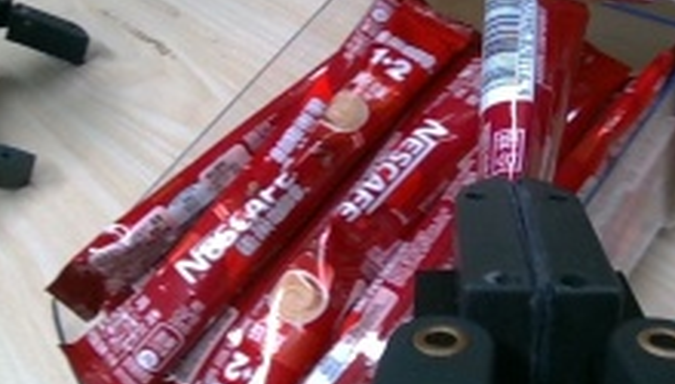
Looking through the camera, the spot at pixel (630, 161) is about 16 cm away.
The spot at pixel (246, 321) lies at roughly 19 cm from the camera.
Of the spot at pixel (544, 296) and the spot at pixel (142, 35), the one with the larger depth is the spot at pixel (142, 35).
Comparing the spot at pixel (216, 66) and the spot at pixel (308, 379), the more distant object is the spot at pixel (216, 66).
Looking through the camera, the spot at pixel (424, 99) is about 21 cm away.
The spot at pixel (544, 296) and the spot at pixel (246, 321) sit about 13 cm from each other.
